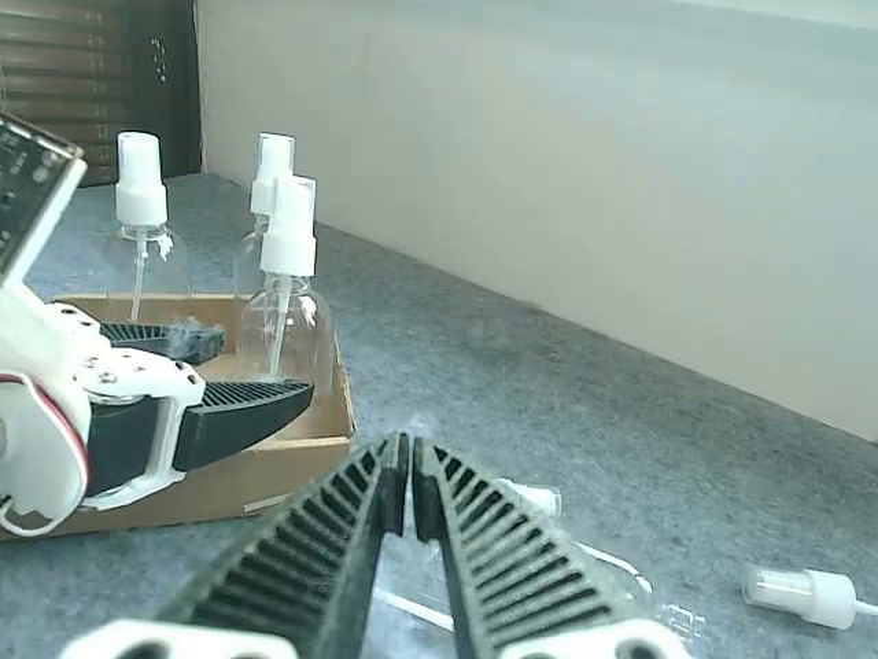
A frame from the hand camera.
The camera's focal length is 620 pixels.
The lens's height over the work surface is 21.8 cm.
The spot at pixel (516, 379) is 0.0 cm above the work surface.
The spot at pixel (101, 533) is 0.0 cm above the work surface.
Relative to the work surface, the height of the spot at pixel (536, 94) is 16.4 cm.
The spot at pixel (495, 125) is 13.5 cm above the work surface.
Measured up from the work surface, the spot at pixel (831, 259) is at 10.7 cm.
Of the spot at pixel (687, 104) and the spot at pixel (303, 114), the spot at pixel (687, 104) is higher.
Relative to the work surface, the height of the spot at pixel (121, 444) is 8.3 cm.
